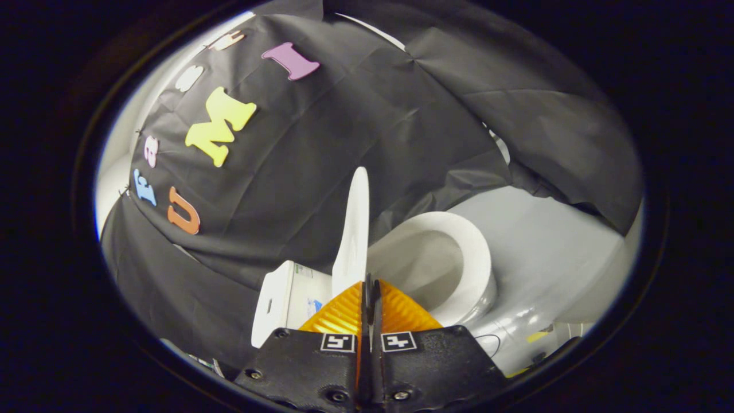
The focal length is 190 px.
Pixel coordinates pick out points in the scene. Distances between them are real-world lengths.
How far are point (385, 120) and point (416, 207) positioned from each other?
63.4 centimetres

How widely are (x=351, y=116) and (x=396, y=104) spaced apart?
228mm

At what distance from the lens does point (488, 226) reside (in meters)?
0.779

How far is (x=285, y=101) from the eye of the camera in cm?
61.9

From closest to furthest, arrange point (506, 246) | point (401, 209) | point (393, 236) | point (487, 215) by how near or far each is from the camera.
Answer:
point (393, 236) → point (506, 246) → point (487, 215) → point (401, 209)

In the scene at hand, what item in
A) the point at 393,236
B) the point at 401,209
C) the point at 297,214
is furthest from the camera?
the point at 401,209

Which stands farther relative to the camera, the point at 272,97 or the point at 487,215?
the point at 487,215

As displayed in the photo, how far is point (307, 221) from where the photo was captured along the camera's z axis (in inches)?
40.41

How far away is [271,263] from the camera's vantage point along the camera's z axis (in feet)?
3.657

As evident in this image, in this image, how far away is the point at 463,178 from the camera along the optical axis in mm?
986

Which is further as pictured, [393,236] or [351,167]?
[351,167]

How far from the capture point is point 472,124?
2.424 ft

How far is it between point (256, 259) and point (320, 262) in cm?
47.0

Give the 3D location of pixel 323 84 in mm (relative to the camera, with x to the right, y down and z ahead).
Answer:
(-219, -645, 621)

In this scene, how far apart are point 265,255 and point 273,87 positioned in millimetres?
1146

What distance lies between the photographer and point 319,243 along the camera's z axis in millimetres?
1141

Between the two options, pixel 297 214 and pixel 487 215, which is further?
pixel 297 214

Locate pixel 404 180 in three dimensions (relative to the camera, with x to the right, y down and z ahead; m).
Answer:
(0.185, -0.188, 1.040)

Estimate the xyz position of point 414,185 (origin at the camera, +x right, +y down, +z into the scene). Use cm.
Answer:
(24.9, -15.9, 107.1)

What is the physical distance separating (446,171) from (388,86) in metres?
0.630

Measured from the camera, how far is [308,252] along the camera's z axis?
1.158m

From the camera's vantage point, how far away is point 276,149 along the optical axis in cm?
74.4

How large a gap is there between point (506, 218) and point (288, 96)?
1206mm
